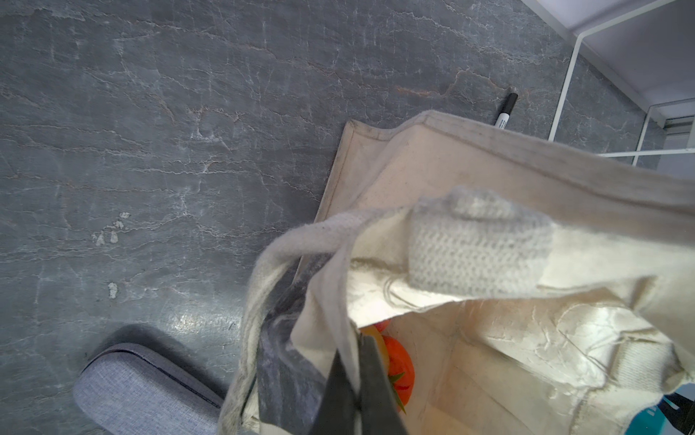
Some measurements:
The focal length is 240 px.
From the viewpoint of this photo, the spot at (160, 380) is 229 millimetres away.
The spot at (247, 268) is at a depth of 272 millimetres.
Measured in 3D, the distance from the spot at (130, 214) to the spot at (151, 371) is 139 millimetres.
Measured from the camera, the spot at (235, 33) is 242 millimetres away.
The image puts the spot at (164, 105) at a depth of 229 millimetres.
